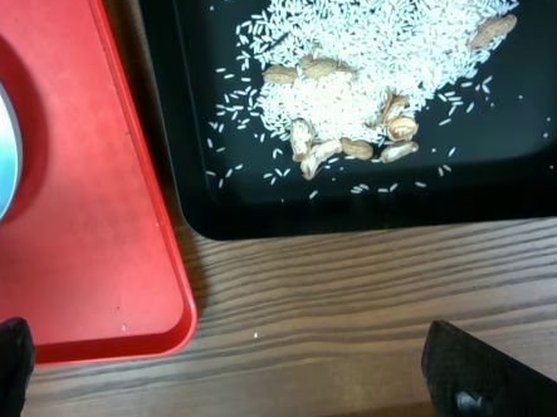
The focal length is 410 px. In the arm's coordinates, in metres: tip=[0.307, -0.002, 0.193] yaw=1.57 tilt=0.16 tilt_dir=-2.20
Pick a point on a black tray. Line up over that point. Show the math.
Black tray: at (526, 176)
Going straight down, the gripper lands at: (267, 146)
Offset right in the picture ≈ 0.168 m
Offset up in the picture ≈ -0.013 m
Picture right, in the arm's axes = (cos(yaw), sin(yaw)) = (cos(1.57), sin(1.57)) = (0.001, 1.000)
Picture up, in the arm's axes = (-sin(yaw), cos(yaw)) = (-1.000, 0.001)
Move = offset right × picture right + offset up × picture up = 0.168 × (0.001, 1.000) + (-0.013) × (-1.000, 0.001) = (0.013, 0.168) m
New position = tip + move = (0.307, -0.002) + (0.013, 0.168) = (0.320, 0.166) m
Distance to move = √(0.013² + 0.168²) = 0.169 m
Lined up before moving (within 0.02 m)? 0.169 ≥ 0.02, so no
